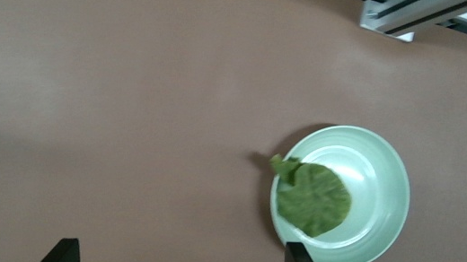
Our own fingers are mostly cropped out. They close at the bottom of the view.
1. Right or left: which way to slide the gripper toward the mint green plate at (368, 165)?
Right
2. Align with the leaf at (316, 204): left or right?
Right
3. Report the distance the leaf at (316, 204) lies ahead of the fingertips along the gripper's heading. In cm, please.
30.7 centimeters
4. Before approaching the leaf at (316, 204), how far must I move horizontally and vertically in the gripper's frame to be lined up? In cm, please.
Right by 16.3 centimeters and down by 7.1 centimeters
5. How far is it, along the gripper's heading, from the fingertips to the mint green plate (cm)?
32.5 centimeters
